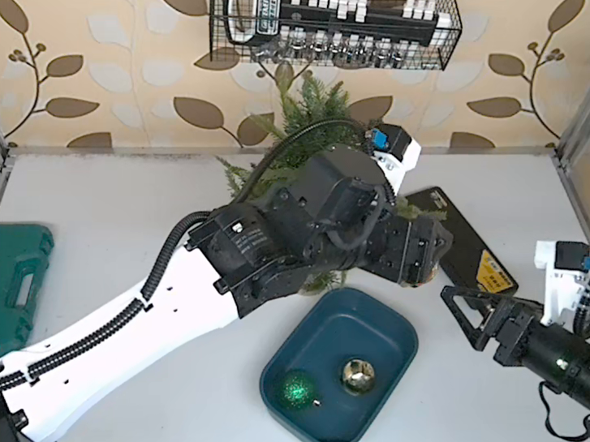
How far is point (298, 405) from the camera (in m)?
0.862
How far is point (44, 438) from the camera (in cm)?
42.8
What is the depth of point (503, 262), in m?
1.049
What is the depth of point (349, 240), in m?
0.544
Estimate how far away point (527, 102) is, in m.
1.182
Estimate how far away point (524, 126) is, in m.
1.220
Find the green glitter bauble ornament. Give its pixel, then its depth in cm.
(297, 390), 86.1 cm
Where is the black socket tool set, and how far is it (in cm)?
(263, 8), 85.9 cm
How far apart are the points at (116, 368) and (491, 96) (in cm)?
97.3
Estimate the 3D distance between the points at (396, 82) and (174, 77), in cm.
42.2
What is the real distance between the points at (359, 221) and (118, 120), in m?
0.812
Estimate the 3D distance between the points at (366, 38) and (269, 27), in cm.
14.3
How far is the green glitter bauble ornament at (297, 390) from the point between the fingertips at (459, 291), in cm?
28.7
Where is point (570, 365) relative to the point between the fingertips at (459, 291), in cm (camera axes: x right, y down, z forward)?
6.6, 5.7, -11.9
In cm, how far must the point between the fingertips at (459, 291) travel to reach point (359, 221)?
27.0
